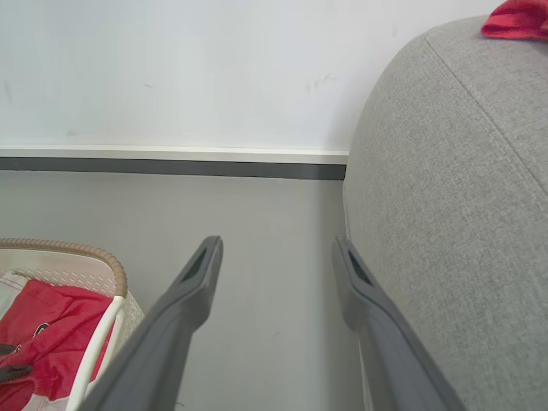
The camera is separated from the surface at (329, 146) by 22 in.
The camera is separated from the surface at (344, 21) by 16 in.
The camera is separated from the surface at (401, 149) by 9 in.
The camera is separated from the surface at (215, 64) by 18 in.
